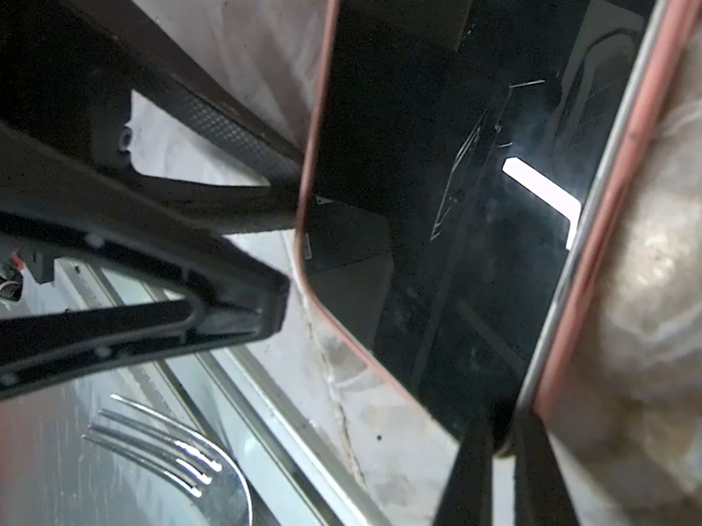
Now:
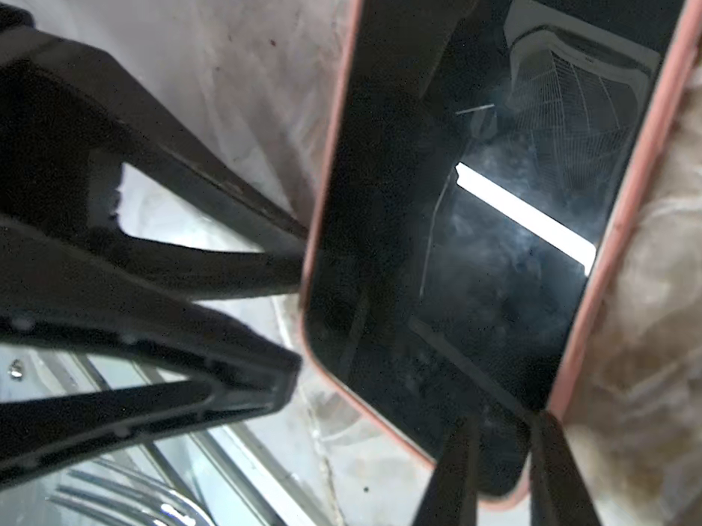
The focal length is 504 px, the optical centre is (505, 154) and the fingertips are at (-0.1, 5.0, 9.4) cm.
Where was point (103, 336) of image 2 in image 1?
[68, 235]
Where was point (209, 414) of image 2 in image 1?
[193, 337]
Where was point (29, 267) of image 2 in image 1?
out of view
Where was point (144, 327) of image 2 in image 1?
[110, 227]
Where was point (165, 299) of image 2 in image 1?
[134, 202]
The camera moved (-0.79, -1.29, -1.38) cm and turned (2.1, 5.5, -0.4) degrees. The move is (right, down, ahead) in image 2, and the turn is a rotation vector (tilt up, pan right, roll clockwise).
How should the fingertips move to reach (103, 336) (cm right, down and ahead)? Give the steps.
In image 1: (68, 235)
Lens distortion: small
Corrected for the turn = (68, 235) rotated by (-2.1, -5.5, 0.4) degrees = (-29, 259)
Parallax in x = -29 − 103 = -132 px
Pixels from centre = -29 − 505 = -534 px
Depth = (focal length × move right − pixels from centre × move ahead) ÷ parallax = (504 × (-0.79) − (-534) × (-1.38)) ÷ (-132) = (-398.16 − 736.92) ÷ (-132) = -1135.08 ÷ (-132) = 8.6 cm
Right of the camera ≈ -6.9 cm
Down from the camera ≈ 2.9 cm
From the fingertips = (right, down, depth) − fingertips = (-6.9, 2.9, 8.6) − (-0.1, 5.0, 9.4) = (-6.8, -2.1, -0.8) cm
Between the fingers? no
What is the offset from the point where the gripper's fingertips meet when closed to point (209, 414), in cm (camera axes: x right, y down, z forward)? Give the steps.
In image 1: (193, 337)
Lens distortion: small
Corrected for the turn = (193, 337) rotated by (-2.1, -5.5, 0.4) degrees = (115, 369)
Parallax in x = 115 − 209 = -94 px
Pixels from centre = 115 − 505 = -390 px
Depth = (focal length × move right − pixels from centre × move ahead) ÷ parallax = (504 × (-0.79) − (-390) × (-1.38)) ÷ (-94) = (-398.16 − 538.2) ÷ (-94) = -936.36 ÷ (-94) = 10.0 cm
Right of the camera ≈ -5.9 cm
Down from the camera ≈ 4.8 cm
From the fingertips = (right, down, depth) − fingertips = (-5.9, 4.8, 10.0) − (-0.1, 5.0, 9.4) = (-5.8, -0.2, 0.6) cm
Between the fingers? no
